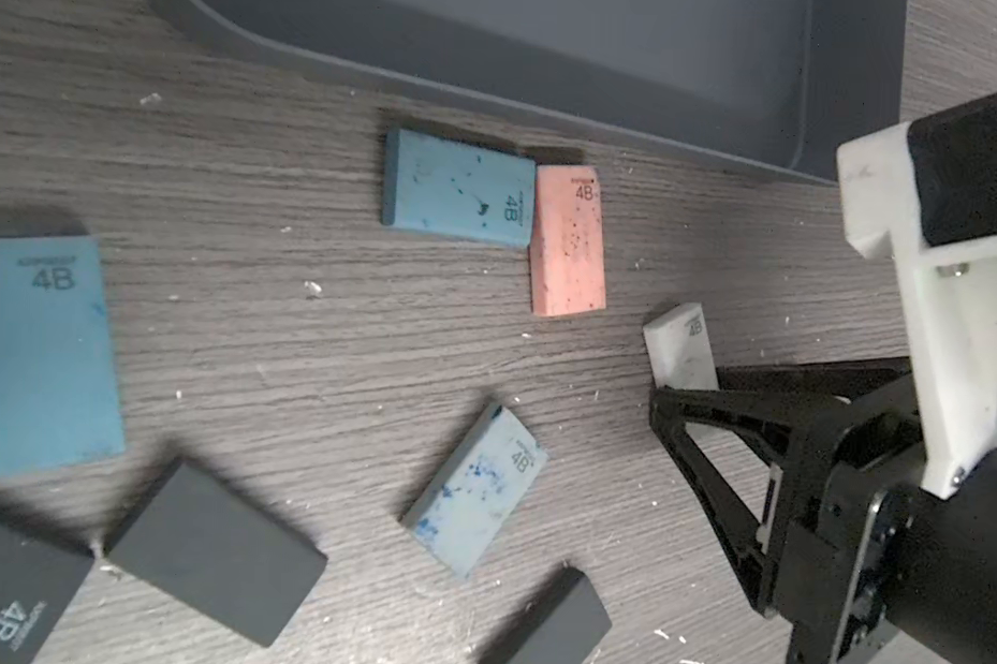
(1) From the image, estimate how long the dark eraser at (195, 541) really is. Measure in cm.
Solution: About 4.4 cm.
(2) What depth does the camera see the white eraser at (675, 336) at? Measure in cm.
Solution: About 27.1 cm.
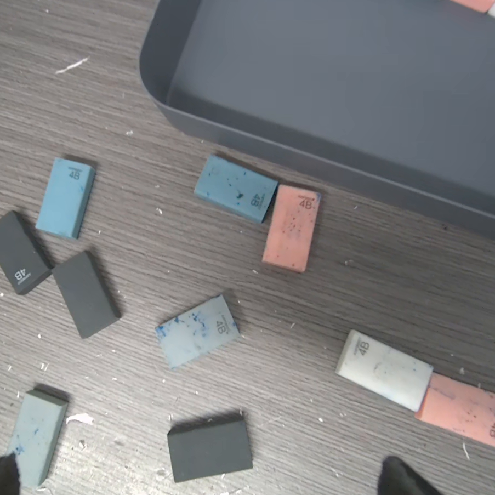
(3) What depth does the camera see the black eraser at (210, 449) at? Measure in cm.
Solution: About 20.5 cm.
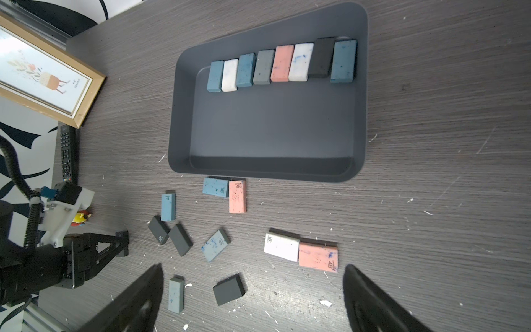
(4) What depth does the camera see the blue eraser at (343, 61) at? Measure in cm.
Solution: About 22.5 cm.
